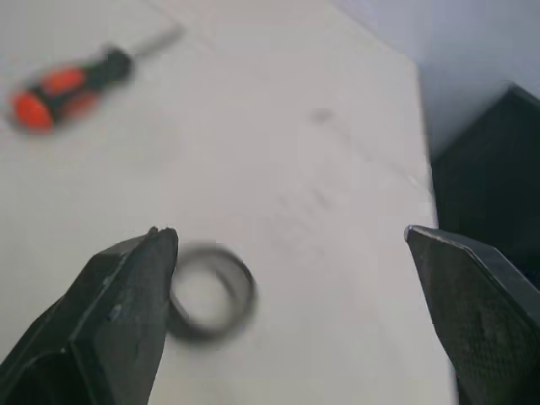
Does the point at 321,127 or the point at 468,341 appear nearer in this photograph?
the point at 468,341

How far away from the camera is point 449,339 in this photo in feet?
0.26

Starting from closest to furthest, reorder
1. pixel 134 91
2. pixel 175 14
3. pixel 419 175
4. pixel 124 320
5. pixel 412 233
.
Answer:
pixel 124 320
pixel 412 233
pixel 134 91
pixel 175 14
pixel 419 175

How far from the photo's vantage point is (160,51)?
0.945 ft

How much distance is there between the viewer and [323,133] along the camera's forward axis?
349mm

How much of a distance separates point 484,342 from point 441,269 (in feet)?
0.06

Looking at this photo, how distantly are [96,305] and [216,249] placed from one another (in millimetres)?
147

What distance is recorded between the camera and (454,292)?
7.6cm

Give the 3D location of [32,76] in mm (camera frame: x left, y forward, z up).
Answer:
(151, 210, 81)

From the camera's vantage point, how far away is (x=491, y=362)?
0.06 metres

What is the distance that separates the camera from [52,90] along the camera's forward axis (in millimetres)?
207

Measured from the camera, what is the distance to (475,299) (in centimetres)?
6.8

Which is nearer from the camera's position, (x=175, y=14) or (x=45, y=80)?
(x=45, y=80)

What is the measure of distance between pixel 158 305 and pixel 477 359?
0.07 m

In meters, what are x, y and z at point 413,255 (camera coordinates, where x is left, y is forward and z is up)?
(-0.042, 0.097, -0.015)

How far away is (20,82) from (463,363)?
262mm

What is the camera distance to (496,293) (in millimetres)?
62

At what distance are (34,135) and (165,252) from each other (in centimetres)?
15.5

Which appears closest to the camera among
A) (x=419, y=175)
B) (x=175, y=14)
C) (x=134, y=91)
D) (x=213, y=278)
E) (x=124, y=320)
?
(x=124, y=320)

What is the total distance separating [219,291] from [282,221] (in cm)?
8.1

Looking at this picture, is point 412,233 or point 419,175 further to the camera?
point 419,175

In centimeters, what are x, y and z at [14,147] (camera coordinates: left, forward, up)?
(14.1, 18.2, 3.1)

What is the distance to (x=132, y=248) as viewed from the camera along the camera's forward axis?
74 mm
